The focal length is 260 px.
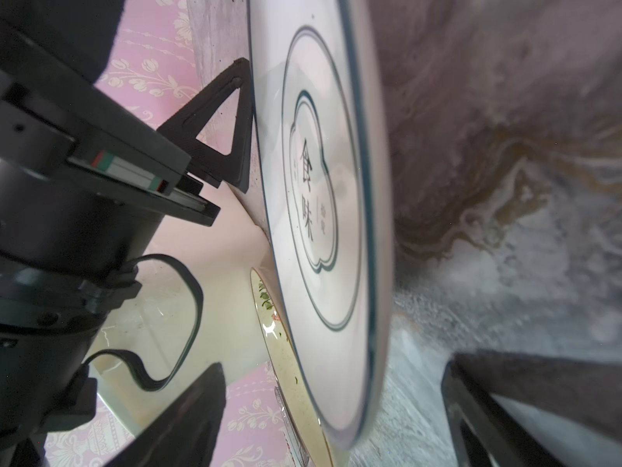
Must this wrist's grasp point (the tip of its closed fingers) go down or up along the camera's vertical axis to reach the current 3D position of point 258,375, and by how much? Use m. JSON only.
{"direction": "down", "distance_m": 0.344}

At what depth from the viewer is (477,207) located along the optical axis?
64mm

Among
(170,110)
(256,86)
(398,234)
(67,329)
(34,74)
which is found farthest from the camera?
(170,110)

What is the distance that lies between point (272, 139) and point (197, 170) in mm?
54

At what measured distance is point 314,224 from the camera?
0.144 m

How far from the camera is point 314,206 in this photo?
0.137m

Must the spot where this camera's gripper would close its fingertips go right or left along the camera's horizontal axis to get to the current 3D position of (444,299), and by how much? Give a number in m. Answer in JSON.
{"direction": "right", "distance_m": 0.038}

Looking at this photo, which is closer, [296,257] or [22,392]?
[22,392]

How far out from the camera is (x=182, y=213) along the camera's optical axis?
0.137 metres

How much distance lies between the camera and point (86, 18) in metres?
0.070

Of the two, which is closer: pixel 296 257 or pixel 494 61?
pixel 494 61

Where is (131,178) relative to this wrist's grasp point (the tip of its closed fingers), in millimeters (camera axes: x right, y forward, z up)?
(-71, 5, 67)

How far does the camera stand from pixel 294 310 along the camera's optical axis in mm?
180

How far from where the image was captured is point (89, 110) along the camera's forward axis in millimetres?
78

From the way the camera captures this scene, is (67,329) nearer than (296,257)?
Yes

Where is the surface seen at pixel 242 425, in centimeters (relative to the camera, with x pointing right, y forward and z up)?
(-18.4, 75.5, -49.7)

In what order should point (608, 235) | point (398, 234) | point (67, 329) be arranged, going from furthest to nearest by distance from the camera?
point (67, 329) → point (398, 234) → point (608, 235)

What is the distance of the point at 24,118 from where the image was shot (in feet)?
0.247

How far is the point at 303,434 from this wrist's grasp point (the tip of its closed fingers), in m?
0.226

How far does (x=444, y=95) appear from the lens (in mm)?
64

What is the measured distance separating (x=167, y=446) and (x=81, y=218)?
0.081 metres

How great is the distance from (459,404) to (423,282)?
0.118 ft

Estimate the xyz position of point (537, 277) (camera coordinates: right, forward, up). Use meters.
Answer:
(0.052, 0.056, -0.009)

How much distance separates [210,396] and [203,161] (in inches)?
5.37

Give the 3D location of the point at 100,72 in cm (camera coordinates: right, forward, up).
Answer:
(-5.8, 7.7, 4.2)

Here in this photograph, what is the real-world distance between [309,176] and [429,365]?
0.315 ft
